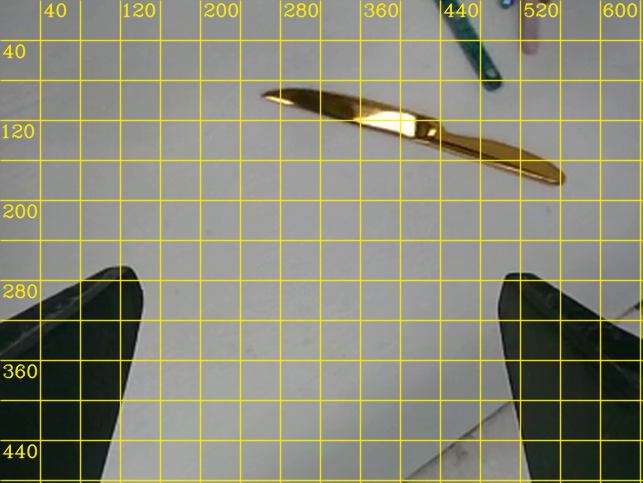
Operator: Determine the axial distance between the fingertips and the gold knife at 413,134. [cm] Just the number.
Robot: 25.6
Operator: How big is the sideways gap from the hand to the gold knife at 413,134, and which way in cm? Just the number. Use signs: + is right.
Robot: 4.8
